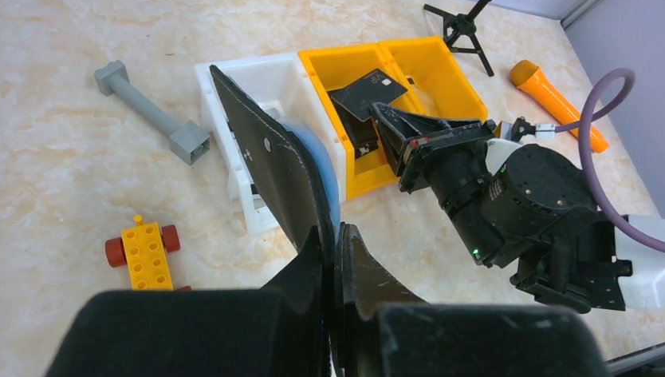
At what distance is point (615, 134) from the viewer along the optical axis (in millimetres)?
717

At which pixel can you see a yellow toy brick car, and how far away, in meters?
[147,251], 0.320 meters

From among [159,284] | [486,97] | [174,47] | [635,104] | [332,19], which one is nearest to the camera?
[159,284]

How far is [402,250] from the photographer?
0.442 metres

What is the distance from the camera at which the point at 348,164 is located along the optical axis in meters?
0.382

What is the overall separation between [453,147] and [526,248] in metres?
0.112

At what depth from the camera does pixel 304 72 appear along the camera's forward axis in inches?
15.71

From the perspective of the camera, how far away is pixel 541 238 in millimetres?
274

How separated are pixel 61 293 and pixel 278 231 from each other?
0.208m

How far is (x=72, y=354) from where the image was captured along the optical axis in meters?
0.031

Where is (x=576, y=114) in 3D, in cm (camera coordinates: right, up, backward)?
(46.1, 13.9, -63.8)

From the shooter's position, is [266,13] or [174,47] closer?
[174,47]

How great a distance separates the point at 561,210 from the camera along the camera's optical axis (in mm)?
237

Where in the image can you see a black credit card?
[366,90]

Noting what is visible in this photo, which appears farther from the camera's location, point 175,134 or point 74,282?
point 175,134

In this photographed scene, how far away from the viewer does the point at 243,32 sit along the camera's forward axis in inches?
19.44

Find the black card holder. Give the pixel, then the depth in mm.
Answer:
(272, 163), 149 mm

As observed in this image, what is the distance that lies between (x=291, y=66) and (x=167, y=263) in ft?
0.836

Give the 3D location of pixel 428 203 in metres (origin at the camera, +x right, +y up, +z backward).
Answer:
(0.136, -0.021, -0.485)

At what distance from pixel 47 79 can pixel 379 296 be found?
1.526 ft
